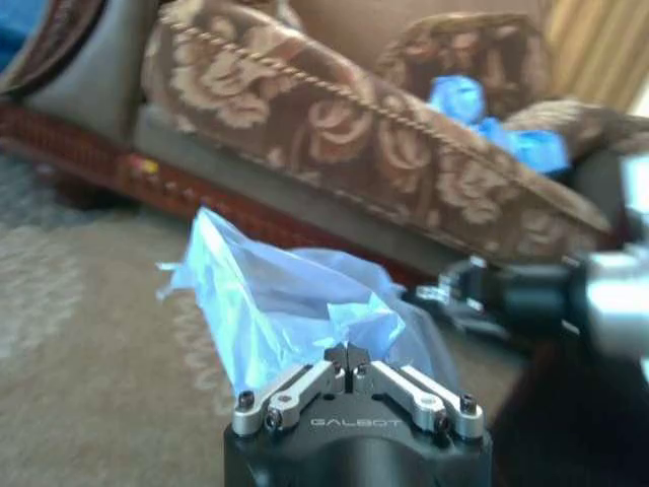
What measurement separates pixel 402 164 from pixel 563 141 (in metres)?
0.64

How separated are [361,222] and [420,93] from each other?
0.64m

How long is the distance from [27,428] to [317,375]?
50.4 centimetres

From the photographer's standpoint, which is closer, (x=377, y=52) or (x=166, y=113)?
(x=166, y=113)

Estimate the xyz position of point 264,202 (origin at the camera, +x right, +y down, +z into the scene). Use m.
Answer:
(-0.166, -0.084, 0.843)

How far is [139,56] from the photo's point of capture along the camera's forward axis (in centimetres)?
68.4

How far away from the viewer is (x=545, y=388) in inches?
24.32

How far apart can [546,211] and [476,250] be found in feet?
0.71

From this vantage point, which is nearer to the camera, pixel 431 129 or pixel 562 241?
pixel 431 129

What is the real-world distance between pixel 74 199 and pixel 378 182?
730 mm

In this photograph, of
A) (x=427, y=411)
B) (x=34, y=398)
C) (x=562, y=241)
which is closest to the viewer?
(x=427, y=411)

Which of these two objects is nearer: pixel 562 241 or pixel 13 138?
pixel 13 138

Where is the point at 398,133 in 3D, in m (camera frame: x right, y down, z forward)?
(0.156, -0.193, 0.753)

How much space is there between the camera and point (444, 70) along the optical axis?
133.2 centimetres

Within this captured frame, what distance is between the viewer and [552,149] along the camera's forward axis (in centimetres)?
103.3

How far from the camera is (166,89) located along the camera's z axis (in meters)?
0.65

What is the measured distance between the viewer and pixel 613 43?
95.10 inches

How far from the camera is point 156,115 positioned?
0.69 m

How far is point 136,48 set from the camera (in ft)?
2.22

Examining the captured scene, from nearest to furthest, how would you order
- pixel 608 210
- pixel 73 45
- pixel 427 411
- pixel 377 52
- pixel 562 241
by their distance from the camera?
pixel 427 411
pixel 73 45
pixel 562 241
pixel 608 210
pixel 377 52

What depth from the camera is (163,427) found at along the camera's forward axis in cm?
51.7

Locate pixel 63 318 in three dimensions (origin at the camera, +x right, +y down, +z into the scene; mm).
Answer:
(-469, 95, 577)

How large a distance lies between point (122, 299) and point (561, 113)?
1438mm
